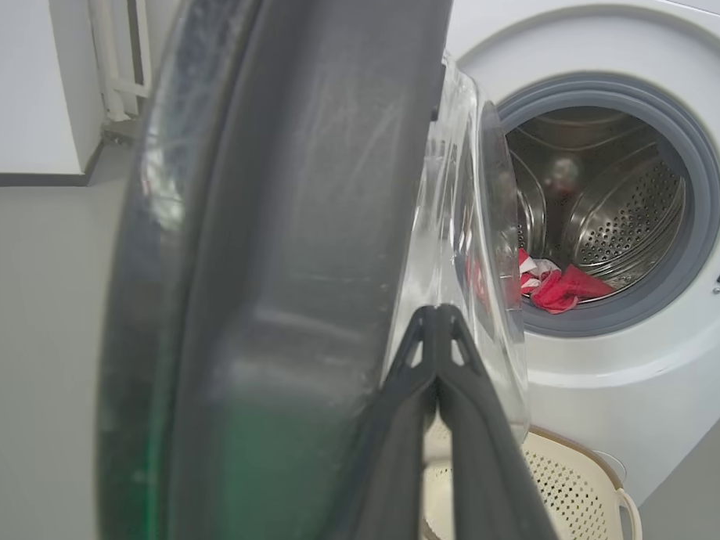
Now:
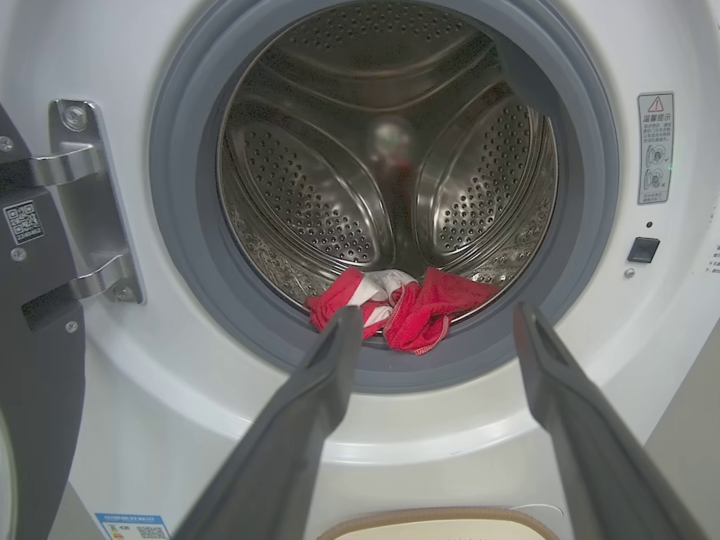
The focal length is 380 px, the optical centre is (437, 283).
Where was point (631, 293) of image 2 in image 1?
[715, 306]
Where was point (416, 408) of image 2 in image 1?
[542, 346]
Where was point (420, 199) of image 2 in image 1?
[573, 218]
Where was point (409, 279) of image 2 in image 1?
[556, 267]
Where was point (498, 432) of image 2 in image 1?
[594, 380]
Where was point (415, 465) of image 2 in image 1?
[531, 384]
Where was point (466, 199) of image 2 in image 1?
[610, 226]
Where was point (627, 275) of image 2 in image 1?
[714, 291]
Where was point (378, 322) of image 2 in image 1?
[530, 287]
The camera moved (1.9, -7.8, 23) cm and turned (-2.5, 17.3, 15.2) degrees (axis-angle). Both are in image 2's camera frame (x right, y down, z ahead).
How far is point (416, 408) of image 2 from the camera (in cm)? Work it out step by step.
Match in image 1: (542, 346)
Lens distortion: small
Corrected for the turn = (542, 346) rotated by (2.5, -17.3, -15.2) degrees = (436, 313)
Parallax in y = 313 - 408 = -95 px
Pixels from centre = 313 - 283 = 30 px
Depth = (focal length * move down - pixels from centre * move ahead) / parallax = (380 * (-7.8) - 30 * 23) / (-95) = (-2964 - 690) / (-95) = -3654 / (-95) = 38.5 cm
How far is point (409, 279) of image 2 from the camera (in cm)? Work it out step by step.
Match in image 1: (556, 267)
Lens distortion: small
Corrected for the turn = (556, 267) rotated by (2.5, -17.3, -15.2) degrees = (429, 237)
Parallax in y = 237 - 279 = -42 px
Pixels from centre = 237 - 283 = -46 px
Depth = (focal length * move down - pixels from centre * move ahead) / parallax = (380 * (-7.8) - (-46) * 23) / (-42) = (-2964 - (-1058)) / (-42) = -1906 / (-42) = 45.4 cm
